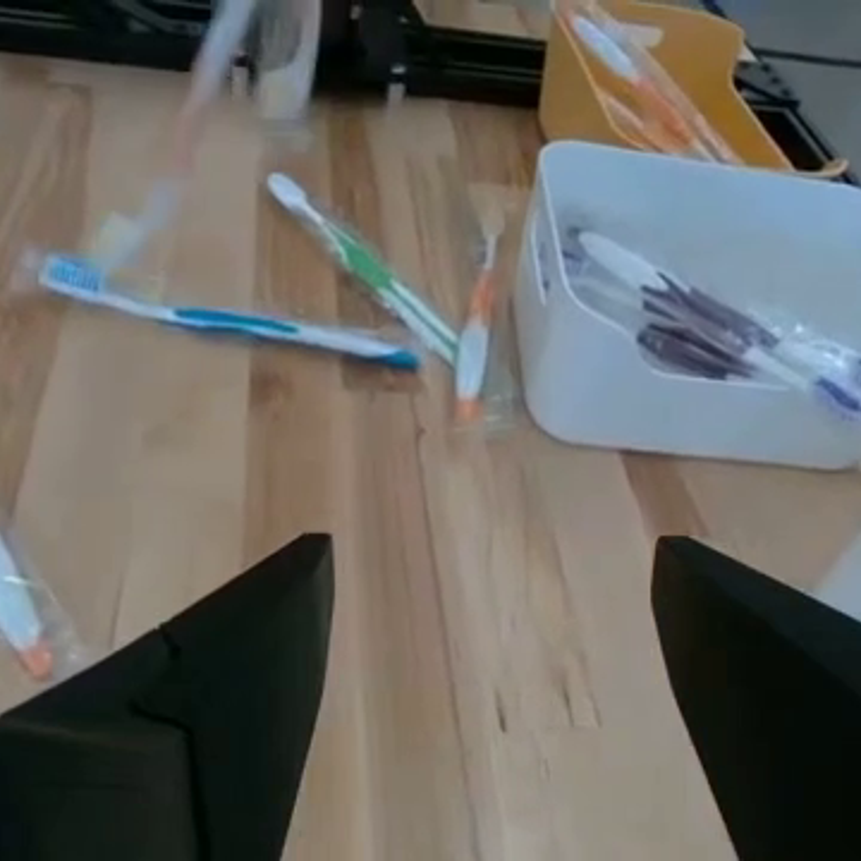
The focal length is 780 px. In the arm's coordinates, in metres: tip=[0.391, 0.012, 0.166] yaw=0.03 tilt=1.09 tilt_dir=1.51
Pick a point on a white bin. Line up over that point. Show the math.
White bin: pixel (785, 240)
Going straight down, the gripper lands: below the picture
Offset right in the picture ≈ 0.214 m
Offset up in the picture ≈ 0.306 m
Picture right, in the arm's axes = (cos(yaw), sin(yaw)) = (cos(0.03), sin(0.03)) = (1.000, 0.030)
Picture up, in the arm's axes = (-sin(yaw), cos(yaw)) = (-0.030, 1.000)
Move = offset right × picture right + offset up × picture up = 0.214 × (1.000, 0.030) + 0.306 × (-0.030, 1.000) = (0.205, 0.312) m
New position = tip + move = (0.391, 0.012) + (0.205, 0.312) = (0.596, 0.324) m
Length of the move = √(0.205² + 0.312²) = 0.373 m
Lined up before the move (within 0.02 m)? 0.373 ≥ 0.02, so no
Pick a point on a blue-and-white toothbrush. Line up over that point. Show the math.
Blue-and-white toothbrush: pixel (72, 276)
Going straight down, the gripper lands: below the picture
Offset right in the picture ≈ -0.155 m
Offset up in the picture ≈ 0.253 m
Picture right, in the arm's axes = (cos(yaw), sin(yaw)) = (cos(0.03), sin(0.03)) = (1.000, 0.030)
Picture up, in the arm's axes = (-sin(yaw), cos(yaw)) = (-0.030, 1.000)
Move = offset right × picture right + offset up × picture up = -0.155 × (1.000, 0.030) + 0.253 × (-0.030, 1.000) = (-0.163, 0.248) m
New position = tip + move = (0.391, 0.012) + (-0.163, 0.248) = (0.228, 0.260) m
Length of the move = √((-0.163)² + 0.248²) = 0.297 m
Lined up before the move (within 0.02 m)? 0.297 ≥ 0.02, so no
